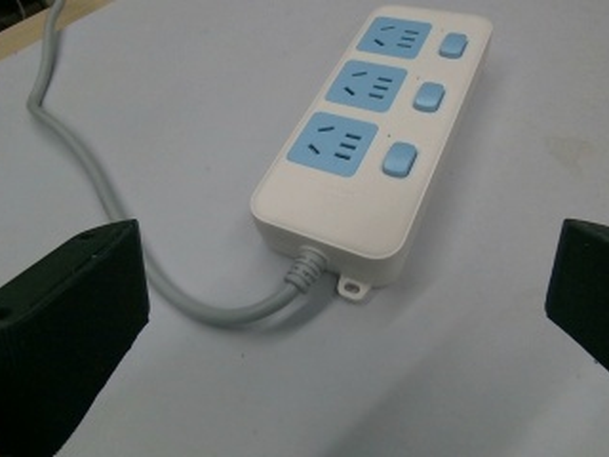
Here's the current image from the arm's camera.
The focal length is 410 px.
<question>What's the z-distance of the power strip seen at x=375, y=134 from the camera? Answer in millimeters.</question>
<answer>193 mm</answer>
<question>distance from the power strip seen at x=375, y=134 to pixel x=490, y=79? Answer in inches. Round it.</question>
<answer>4 in</answer>
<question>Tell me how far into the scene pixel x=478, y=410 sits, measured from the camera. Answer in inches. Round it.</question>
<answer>6 in</answer>
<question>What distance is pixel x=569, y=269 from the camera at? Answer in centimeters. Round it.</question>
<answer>8 cm</answer>
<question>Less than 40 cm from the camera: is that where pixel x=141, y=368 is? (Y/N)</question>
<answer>Y</answer>
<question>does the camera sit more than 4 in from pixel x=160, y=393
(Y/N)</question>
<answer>Y</answer>
